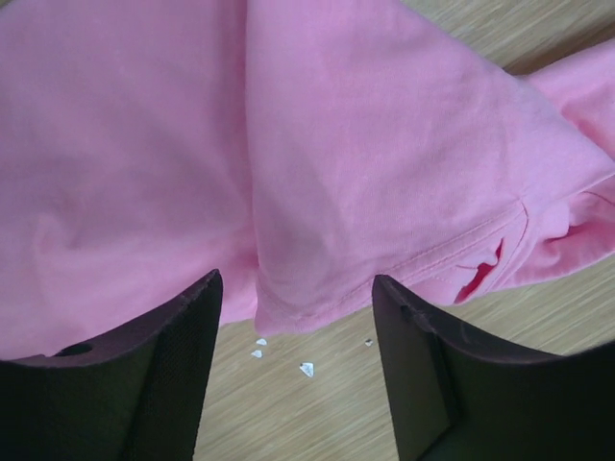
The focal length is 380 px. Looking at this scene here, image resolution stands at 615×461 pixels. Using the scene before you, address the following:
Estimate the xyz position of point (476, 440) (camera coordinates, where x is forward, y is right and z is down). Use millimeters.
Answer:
(68, 30, 38)

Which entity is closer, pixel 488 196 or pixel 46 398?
pixel 46 398

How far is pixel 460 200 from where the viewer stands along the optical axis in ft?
0.587

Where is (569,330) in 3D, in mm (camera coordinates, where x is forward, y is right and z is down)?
(318, 222, 84)

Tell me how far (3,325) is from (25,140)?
0.106 meters

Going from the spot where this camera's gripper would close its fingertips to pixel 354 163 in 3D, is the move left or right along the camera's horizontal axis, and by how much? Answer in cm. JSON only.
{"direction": "right", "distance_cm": 2.4}

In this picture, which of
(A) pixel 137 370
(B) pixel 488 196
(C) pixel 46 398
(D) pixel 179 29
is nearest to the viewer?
(C) pixel 46 398

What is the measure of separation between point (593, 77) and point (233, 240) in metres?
0.205

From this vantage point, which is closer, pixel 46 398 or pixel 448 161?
pixel 46 398

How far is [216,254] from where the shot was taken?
0.209 meters

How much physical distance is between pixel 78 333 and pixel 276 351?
119 mm

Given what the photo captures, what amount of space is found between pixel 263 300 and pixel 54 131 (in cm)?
11.8

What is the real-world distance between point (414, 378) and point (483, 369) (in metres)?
0.039

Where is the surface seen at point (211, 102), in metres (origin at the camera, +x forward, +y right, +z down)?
(0.171, -0.044, -0.059)

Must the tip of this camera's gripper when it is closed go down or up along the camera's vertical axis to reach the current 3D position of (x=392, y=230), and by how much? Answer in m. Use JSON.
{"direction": "up", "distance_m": 0.019}

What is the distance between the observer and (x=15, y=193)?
0.560ft

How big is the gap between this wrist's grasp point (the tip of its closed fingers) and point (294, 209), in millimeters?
35

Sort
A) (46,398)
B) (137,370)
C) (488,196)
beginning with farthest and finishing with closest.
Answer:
(488,196)
(137,370)
(46,398)

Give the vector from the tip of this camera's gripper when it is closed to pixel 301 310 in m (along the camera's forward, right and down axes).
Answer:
(0.027, 0.000, 0.018)

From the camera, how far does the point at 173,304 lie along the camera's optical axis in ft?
0.352

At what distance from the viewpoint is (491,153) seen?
17.4cm

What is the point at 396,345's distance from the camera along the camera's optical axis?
4.49 inches

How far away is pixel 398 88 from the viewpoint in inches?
6.55

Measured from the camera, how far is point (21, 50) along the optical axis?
0.147 metres

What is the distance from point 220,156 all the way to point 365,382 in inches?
8.09

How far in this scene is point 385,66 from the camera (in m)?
0.165
